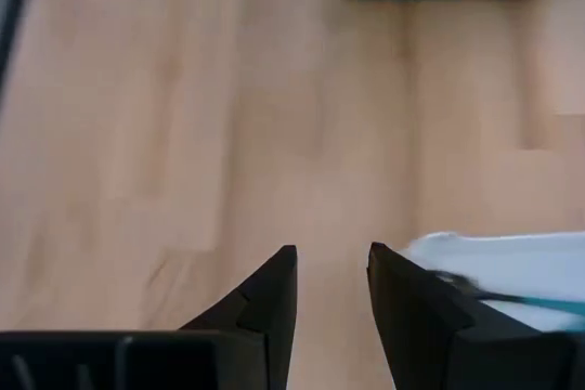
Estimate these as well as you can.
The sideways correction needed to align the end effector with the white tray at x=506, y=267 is 11.1 cm to the right.
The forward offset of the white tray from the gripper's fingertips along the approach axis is 8.5 cm.
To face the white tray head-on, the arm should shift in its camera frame down.
